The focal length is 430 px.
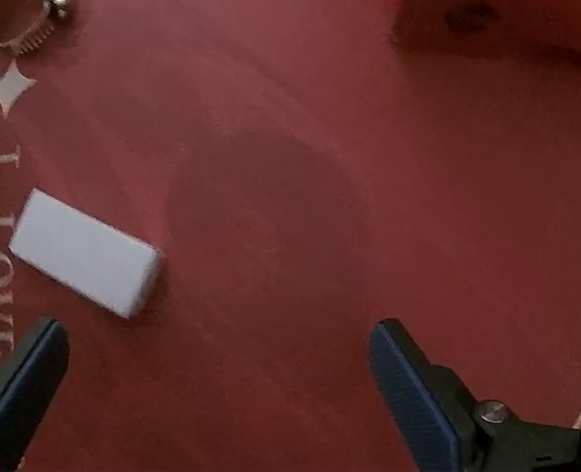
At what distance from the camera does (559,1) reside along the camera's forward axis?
10.6 centimetres

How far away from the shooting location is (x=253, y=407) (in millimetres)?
130

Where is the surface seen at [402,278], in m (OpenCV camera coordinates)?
(0.037, 0.014, 0.136)

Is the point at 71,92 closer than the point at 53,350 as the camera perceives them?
No

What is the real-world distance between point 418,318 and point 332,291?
0.031 metres

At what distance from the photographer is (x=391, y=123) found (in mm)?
143

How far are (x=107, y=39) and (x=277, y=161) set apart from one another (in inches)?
3.34

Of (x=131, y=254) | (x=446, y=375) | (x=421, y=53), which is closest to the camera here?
(x=446, y=375)

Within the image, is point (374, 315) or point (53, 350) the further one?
point (374, 315)

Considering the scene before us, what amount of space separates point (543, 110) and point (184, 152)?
141mm

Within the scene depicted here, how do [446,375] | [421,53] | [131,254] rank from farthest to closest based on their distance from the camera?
[421,53], [131,254], [446,375]

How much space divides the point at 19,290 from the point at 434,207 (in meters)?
0.149

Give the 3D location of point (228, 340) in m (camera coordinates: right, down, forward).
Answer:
(-0.019, 0.033, 0.132)

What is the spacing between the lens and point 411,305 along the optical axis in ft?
0.444

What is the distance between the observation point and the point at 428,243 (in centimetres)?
13.8

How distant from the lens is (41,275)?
0.433ft

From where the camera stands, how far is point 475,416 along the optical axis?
7.7 cm

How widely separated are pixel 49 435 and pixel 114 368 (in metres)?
0.039

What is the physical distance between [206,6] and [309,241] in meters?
0.098

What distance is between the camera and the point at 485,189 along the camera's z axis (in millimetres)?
141

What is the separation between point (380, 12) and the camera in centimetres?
14.9

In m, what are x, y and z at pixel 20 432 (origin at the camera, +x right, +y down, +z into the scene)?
(-0.055, 0.044, 0.071)
